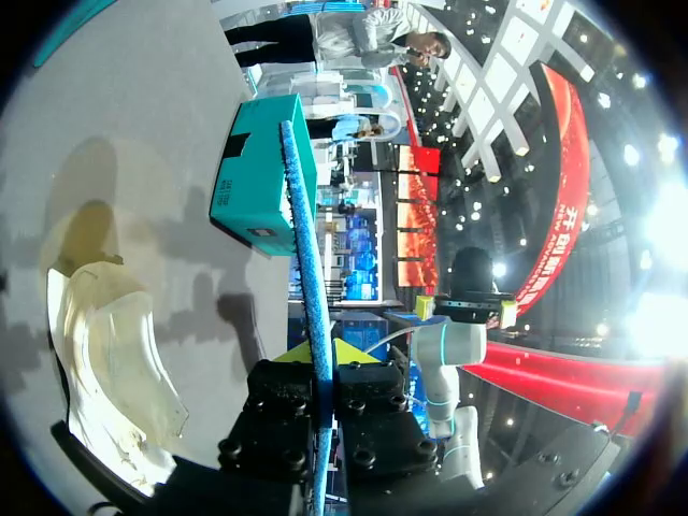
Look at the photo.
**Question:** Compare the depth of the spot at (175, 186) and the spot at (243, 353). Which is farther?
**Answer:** The spot at (243, 353) is the farther one.

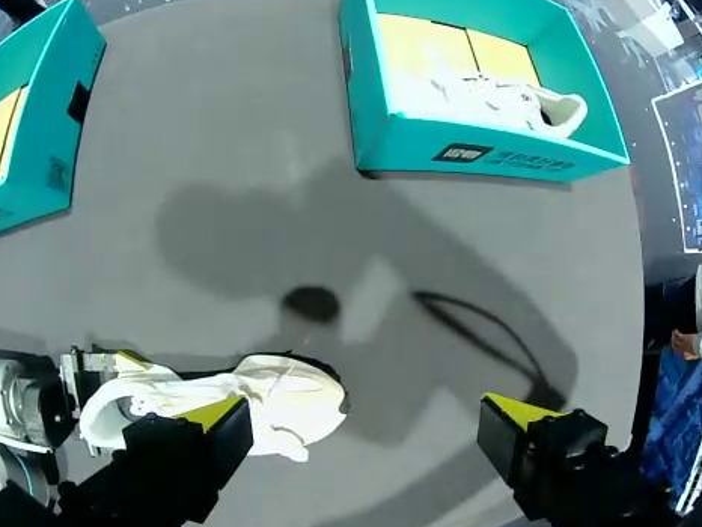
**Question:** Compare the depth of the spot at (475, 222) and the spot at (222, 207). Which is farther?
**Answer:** The spot at (475, 222) is the farther one.

